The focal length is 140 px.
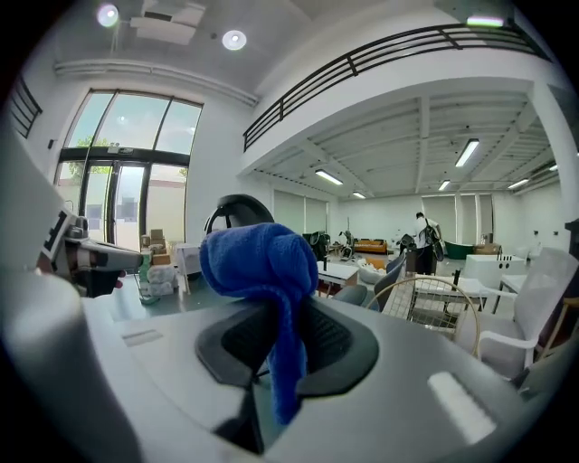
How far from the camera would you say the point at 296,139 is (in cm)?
186.8

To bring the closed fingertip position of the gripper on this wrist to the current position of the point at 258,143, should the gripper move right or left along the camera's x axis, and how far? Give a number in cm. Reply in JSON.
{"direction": "left", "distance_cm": 68.8}

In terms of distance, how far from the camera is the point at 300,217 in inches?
203.26

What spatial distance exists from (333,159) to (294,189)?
2099 mm

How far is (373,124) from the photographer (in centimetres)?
162.0

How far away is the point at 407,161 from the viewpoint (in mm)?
2487

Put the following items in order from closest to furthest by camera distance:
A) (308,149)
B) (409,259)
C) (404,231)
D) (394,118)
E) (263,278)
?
(263,278), (394,118), (308,149), (409,259), (404,231)

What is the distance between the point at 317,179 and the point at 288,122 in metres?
2.68

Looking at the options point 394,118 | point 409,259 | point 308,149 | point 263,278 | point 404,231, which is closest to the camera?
point 263,278

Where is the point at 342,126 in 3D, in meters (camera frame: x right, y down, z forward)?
(0.801, -1.632, 1.793)

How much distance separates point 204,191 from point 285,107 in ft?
8.14

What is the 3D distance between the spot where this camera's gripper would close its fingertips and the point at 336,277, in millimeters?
1473

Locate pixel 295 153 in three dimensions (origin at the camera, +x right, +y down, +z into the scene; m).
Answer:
(0.075, -1.640, 2.735)

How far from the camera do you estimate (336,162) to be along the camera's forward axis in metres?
2.92

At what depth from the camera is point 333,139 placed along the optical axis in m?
2.18

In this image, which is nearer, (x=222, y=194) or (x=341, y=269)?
(x=341, y=269)

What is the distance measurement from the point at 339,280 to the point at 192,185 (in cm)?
336.7

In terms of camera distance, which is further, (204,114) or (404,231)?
(404,231)

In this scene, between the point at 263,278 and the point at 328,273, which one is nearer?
the point at 263,278

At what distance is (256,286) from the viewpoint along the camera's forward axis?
95 mm

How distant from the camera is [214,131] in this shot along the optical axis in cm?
274.0

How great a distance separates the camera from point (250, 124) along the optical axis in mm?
3328

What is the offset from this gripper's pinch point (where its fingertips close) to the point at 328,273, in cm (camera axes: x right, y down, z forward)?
(43.1, 46.0, 138.8)

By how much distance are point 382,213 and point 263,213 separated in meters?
6.14

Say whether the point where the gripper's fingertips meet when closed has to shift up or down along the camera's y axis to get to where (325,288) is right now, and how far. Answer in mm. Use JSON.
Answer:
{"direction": "down", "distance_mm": 763}

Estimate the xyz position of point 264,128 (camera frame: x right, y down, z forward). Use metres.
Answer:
(-0.617, -2.267, 2.656)

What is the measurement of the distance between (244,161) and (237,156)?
1.715 feet
